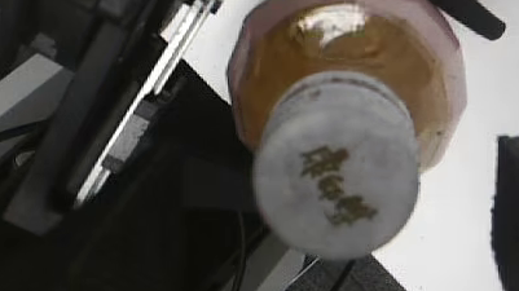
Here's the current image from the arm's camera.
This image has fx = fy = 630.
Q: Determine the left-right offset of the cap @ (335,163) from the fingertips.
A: Left: 1 millimeter
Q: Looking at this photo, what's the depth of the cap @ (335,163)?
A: 111 millimeters
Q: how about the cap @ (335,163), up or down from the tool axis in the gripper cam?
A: Up
